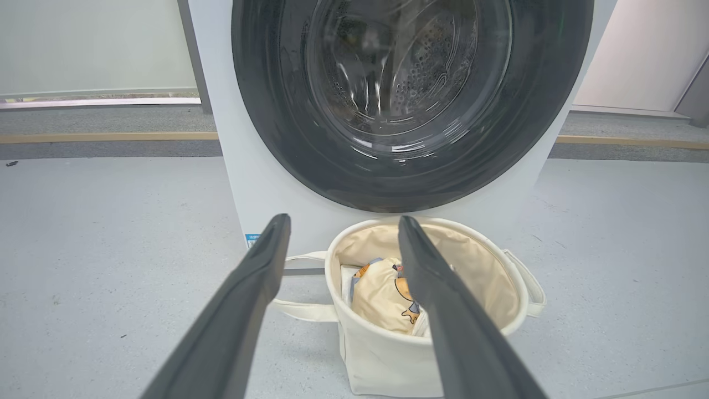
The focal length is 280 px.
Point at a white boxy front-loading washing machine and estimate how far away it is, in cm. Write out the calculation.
Location: (390, 100)
Edges: (217, 127), (560, 127)
Size in pixels = 560 − 217 = 343 px
True size ≈ 59.5 cm
Distance from the camera = focal length × true size ÷ size in pixels = 280 × 59.5 ÷ 343 = 48.6 cm
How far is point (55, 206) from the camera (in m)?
0.890
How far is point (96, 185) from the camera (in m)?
1.008
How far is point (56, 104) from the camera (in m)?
1.153
